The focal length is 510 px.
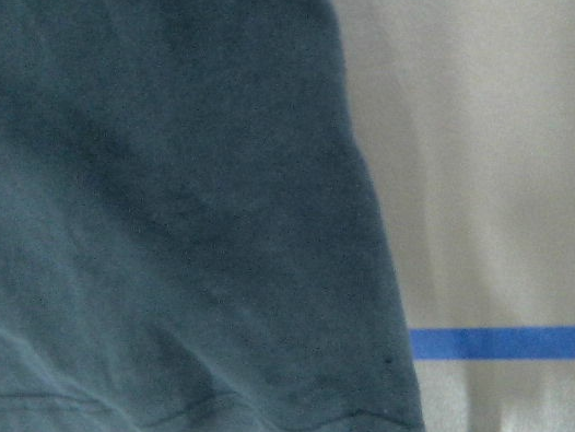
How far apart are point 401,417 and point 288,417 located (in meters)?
0.033

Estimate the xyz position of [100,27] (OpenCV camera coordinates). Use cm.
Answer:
(-5.5, -5.5, 15.0)

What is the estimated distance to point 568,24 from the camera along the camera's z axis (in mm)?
116

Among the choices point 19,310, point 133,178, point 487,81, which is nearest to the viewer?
point 487,81

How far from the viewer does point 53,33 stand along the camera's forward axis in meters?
0.155

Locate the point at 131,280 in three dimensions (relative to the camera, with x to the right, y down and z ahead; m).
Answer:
(-0.048, 0.020, 0.157)

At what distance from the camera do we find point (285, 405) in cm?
14.8

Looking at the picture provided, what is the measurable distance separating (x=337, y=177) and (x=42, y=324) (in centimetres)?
11.4

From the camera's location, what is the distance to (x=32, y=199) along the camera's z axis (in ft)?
0.537

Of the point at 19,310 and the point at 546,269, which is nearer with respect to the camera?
the point at 546,269

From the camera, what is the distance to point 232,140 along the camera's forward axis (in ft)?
0.473

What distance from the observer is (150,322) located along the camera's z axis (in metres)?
0.159

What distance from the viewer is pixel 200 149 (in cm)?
14.8

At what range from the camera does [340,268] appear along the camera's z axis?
0.458 ft

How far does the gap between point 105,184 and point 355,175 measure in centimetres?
7.7

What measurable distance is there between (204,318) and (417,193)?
0.235ft

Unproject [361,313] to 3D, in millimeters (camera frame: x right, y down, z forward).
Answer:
(21, 27, 140)

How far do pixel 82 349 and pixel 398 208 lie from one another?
114 millimetres

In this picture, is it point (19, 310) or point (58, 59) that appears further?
point (19, 310)

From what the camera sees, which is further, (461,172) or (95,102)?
(95,102)

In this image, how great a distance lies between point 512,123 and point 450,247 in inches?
1.42

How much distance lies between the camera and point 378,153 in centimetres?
13.6

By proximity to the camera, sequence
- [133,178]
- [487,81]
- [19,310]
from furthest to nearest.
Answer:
[19,310]
[133,178]
[487,81]
